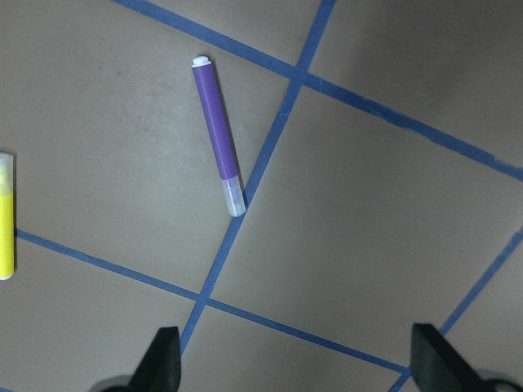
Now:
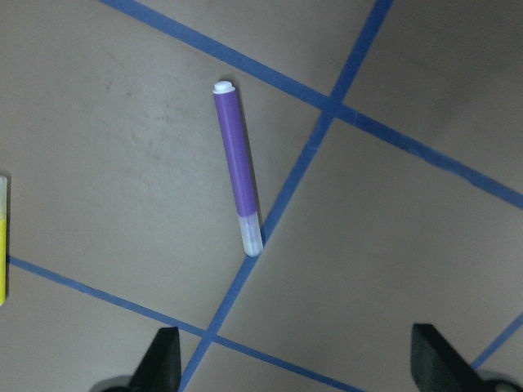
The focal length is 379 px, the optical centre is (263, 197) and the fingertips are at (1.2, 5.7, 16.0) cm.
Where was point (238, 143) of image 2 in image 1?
[216, 111]
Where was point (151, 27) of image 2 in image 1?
[136, 12]
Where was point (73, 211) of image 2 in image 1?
[73, 184]
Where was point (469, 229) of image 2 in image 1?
[433, 184]
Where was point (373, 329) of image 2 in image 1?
[354, 287]
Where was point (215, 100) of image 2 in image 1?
[194, 74]
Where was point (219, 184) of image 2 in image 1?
[202, 151]
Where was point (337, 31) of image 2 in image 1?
[297, 8]
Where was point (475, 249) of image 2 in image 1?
[440, 202]
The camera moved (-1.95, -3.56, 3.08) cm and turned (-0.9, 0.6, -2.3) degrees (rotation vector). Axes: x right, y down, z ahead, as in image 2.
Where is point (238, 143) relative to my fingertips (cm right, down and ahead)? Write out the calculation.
Match in image 1: (216, 111)
Lens distortion: small
With the camera's turn undone = (216, 111) rotated by (0.9, -0.6, 2.3) degrees = (215, 103)
Parallax in y = 103 - 143 = -40 px
Pixels from centre = 103 - 197 = -94 px
Depth = (focal length * move down - pixels from centre * move ahead) / parallax = (379 * (-3.56) - (-94) * 3.08) / (-40) = (-1349.24 - (-289.52)) / (-40) = -1059.72 / (-40) = 26.5 cm
Right of the camera = (x - centre x) * depth / focal length = (238 - 263) * 26.5 / 379 = -1.7 cm
Down from the camera = (y - centre y) * depth / focal length = (143 - 197) * 26.5 / 379 = -3.8 cm
Offset = (right, down, depth) - fingertips = (-1.7, -3.8, 26.5) - (1.2, 5.7, 16.0) = (-2.9, -9.5, 10.5) cm
Between the fingers? no
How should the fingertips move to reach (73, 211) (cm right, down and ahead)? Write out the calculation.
Match in image 1: (73, 184)
Lens distortion: small
With the camera's turn undone = (73, 184) rotated by (0.9, -0.6, 2.3) degrees = (69, 170)
Parallax in y = 170 - 211 = -41 px
Pixels from centre = 170 - 197 = -27 px
Depth = (focal length * move down - pixels from centre * move ahead) / parallax = (379 * (-3.56) - (-27) * 3.08) / (-41) = (-1349.24 - (-83.16)) / (-41) = -1266.08 / (-41) = 30.9 cm
Right of the camera = (x - centre x) * depth / focal length = (73 - 263) * 30.9 / 379 = -15.5 cm
Down from the camera = (y - centre y) * depth / focal length = (211 - 197) * 30.9 / 379 = 1.1 cm
Offset = (right, down, depth) - fingertips = (-15.5, 1.1, 30.9) - (1.2, 5.7, 16.0) = (-16.7, -4.6, 14.9) cm
Between the fingers? no
